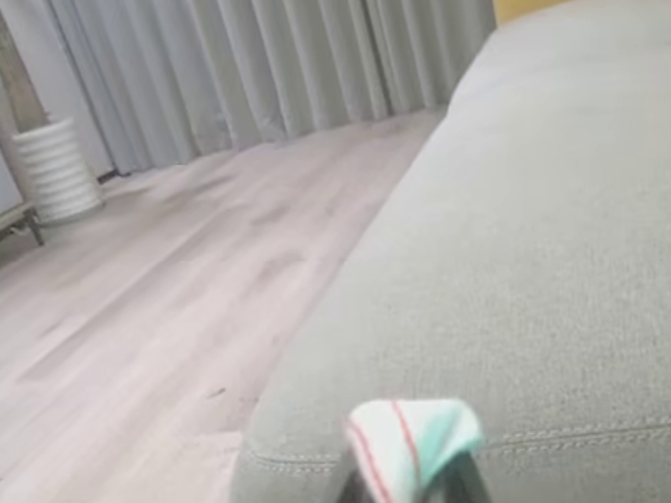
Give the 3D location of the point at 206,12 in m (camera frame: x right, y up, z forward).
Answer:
(-0.550, 1.017, 3.792)

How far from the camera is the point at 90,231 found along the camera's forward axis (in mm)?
3071

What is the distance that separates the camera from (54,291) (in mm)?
2420

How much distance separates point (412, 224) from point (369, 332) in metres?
0.225

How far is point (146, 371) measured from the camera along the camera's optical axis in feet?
5.278

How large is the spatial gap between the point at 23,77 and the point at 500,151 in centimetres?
288.4

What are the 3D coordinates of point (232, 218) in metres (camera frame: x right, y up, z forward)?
(-0.325, 0.098, 2.673)

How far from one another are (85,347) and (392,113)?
2.196 meters

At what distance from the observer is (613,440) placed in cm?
41.3

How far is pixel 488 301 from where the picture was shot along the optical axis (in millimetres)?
546

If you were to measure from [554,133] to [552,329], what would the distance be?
0.473m

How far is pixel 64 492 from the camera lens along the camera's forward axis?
1.228 metres

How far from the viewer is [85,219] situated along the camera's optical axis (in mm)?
3358

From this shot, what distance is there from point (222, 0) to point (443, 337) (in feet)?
11.361

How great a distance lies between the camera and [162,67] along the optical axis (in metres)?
3.934

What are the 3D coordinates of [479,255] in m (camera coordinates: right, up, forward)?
(0.111, -0.004, 0.623)

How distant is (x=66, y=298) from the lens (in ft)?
7.606
